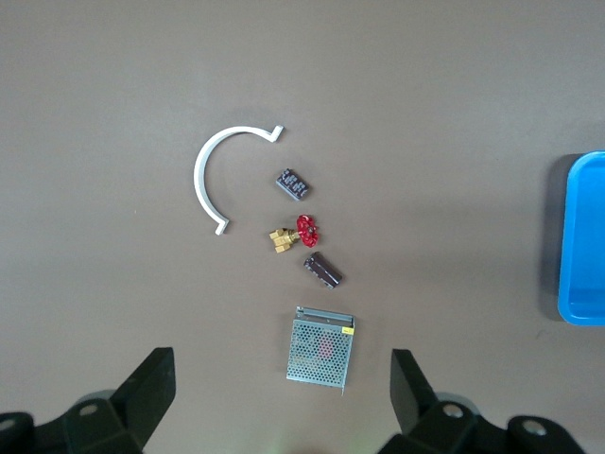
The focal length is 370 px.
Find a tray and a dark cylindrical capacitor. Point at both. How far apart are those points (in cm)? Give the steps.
Tray: at (584, 242), depth ~ 56.4 cm
Dark cylindrical capacitor: at (323, 270), depth ~ 59.0 cm
Gap across the image ~ 40.7 cm
Depth gap = 59.0 - 56.4 = 2.6 cm
Total distance = sqrt(gap across the image**2 + depth gap**2) = sqrt(40.7**2 + 2.6**2) = 40.8 cm
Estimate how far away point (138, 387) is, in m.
0.118
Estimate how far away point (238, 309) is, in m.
0.639
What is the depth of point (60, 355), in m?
0.688
